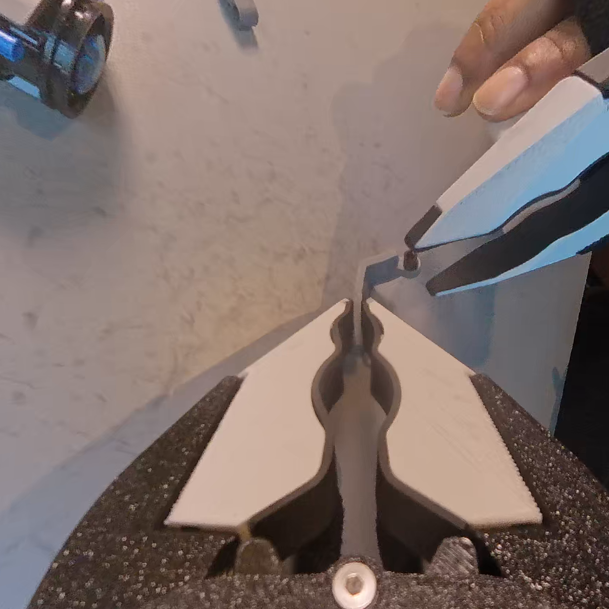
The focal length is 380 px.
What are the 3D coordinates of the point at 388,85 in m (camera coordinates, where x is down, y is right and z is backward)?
(-0.104, 0.044, -0.193)

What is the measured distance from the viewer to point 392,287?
0.17m

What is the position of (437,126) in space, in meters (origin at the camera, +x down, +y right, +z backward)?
(-0.093, 0.074, -0.205)

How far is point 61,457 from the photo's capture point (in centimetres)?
11.4

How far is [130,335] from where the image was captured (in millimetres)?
127

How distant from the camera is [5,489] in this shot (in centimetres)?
10.8

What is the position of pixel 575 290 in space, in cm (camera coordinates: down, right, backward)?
(-1.0, 19.5, -24.7)

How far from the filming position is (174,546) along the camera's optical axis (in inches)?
2.39

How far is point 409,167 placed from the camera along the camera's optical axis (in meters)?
0.19

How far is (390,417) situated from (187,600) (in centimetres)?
5.8

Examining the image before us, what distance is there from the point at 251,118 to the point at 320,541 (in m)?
0.16

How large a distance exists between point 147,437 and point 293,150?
11.9cm

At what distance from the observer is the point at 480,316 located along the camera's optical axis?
0.20m

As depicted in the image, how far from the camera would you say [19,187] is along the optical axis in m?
0.12

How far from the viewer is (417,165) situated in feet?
0.64

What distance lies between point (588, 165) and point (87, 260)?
0.15 meters

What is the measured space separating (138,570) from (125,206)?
0.11 metres
